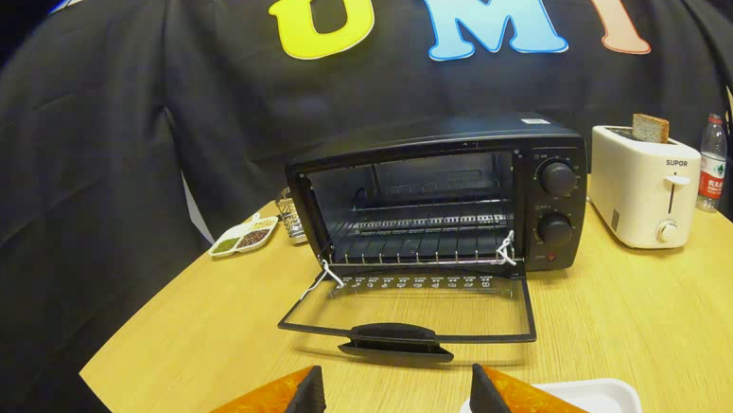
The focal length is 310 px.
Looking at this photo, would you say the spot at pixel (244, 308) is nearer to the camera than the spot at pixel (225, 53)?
Yes.
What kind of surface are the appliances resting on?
They are resting on a light wood-toned tabletop.
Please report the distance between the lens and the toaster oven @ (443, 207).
47.2 cm.
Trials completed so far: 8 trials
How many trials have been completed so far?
8 trials
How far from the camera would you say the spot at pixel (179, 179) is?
93.2 cm.
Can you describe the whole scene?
A black toaster oven stands with its glass door folded down, and a cream-white toaster with a slice of bread sticking out is to its right. A bottle is at the far right, a divided dish of small food items is to the left, and part of a white tray shows at the bottom. Large colourful letters hang on dark cloth behind them, and orange and black gripper fingers show at the bottom edge.
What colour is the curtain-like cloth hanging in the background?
The cloth in the background is black.
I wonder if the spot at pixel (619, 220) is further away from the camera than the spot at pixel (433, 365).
Yes.
